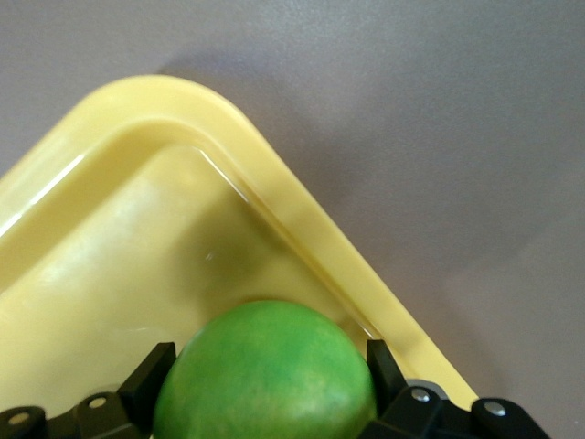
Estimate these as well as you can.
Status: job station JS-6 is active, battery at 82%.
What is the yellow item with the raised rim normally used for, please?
Holding or carrying things
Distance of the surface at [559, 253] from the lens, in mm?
The distance between the lens and the surface at [559, 253] is 176 mm.
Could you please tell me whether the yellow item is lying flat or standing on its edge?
Lying flat
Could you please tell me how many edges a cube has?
A cube has twelve edges.
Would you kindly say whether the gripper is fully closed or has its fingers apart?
The gripper is partly open, with its black fingers apart on either side of the round green object.
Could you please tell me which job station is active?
JS-6
